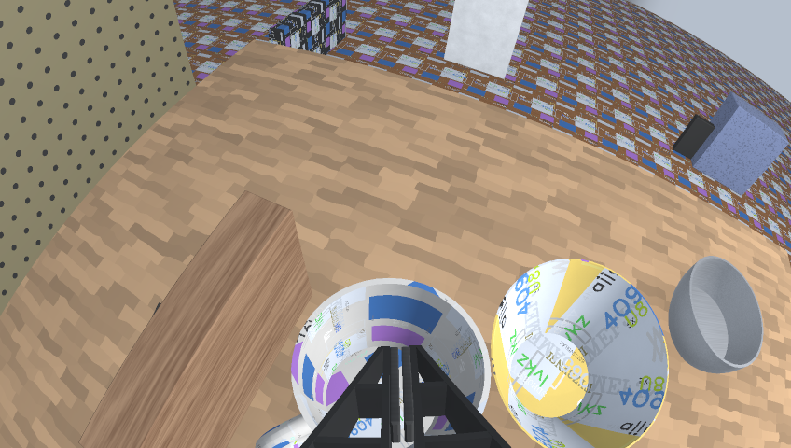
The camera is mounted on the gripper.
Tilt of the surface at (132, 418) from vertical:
90 degrees
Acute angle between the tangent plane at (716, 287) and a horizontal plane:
69 degrees
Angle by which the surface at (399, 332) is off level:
86 degrees
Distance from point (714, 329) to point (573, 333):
6.9 inches
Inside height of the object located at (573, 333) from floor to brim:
2.2 inches
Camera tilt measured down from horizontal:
55 degrees
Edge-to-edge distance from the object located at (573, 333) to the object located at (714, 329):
2.4 inches
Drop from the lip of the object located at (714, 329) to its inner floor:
1.6 inches
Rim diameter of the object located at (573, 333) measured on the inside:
5.0 inches
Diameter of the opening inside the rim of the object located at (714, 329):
4.0 inches
